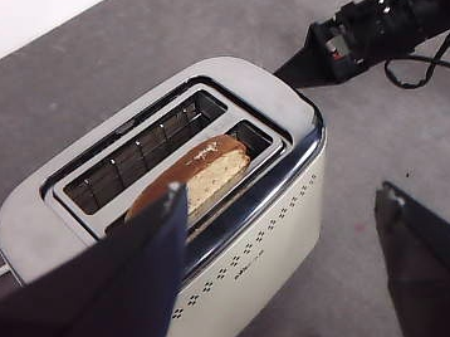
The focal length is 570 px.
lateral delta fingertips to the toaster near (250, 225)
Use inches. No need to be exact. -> 1 inch to the left
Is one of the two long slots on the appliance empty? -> Yes, one of the two slots has nothing in it.
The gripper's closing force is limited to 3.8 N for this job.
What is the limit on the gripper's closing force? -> The gripper's closing force is limited to 3.8 N.
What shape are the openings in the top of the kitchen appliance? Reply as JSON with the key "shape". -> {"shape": "long rectangle"}
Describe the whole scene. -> A cream-white toaster with a shiny metal trim stands on a grey surface, with a piece of bread in one of its two slots. Dark gripper fingers reach in from the bottom of the view, and a black mechanical part with a cable is at the upper right.
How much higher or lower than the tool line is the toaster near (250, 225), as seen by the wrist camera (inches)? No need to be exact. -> 7 inches down
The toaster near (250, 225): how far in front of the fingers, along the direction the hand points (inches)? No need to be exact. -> Approximately 10 inches
